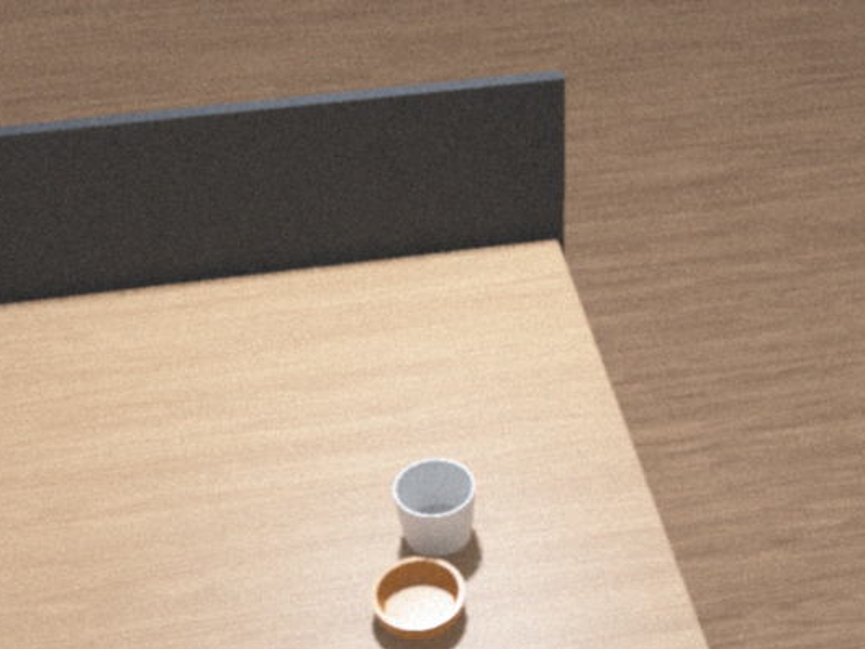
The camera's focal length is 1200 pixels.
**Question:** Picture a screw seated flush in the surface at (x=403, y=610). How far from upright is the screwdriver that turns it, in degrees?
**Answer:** around 0°

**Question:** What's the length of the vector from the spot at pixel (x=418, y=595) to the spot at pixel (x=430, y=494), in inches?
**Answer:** around 4 inches

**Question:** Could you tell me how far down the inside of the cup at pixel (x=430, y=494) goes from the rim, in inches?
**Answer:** around 2 inches

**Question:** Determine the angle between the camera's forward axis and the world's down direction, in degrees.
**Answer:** around 53°

